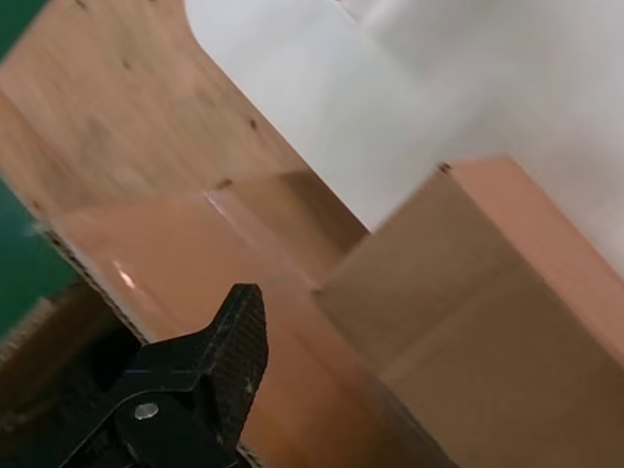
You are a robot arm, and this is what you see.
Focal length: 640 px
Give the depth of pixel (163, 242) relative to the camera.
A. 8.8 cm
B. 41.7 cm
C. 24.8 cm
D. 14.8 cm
C
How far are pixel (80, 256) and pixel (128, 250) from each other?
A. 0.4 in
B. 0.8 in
B
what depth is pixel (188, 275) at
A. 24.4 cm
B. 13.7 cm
A
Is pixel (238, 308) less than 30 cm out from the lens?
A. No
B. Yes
B
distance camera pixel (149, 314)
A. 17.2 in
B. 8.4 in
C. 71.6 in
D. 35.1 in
B
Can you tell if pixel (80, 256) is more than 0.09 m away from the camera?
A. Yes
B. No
A
